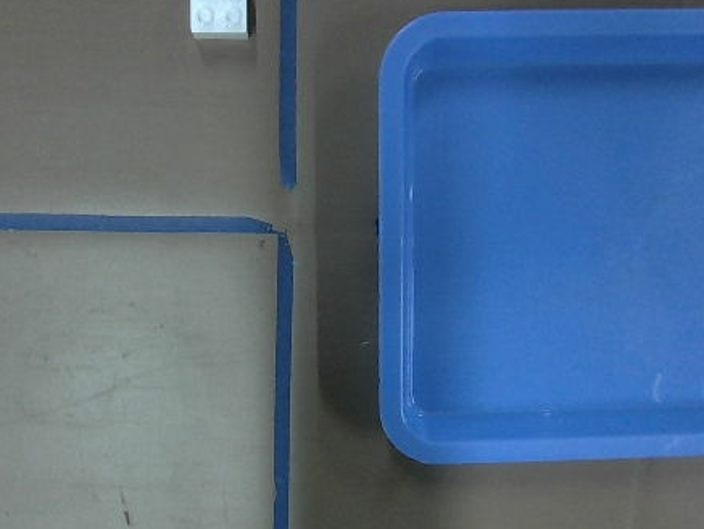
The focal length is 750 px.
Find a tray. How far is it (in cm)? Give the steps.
Position in the image: (596, 170)
Edge pixels: (595, 10), (595, 457)
Apparent size = 457 - 10 = 447 px
Physical size: about 26.6 cm
Distance = focal length * physical size / apparent size = 750 * 26.6 / 447 = 44.6 cm
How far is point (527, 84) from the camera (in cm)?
45.4
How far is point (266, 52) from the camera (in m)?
0.45
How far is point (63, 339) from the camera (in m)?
0.47
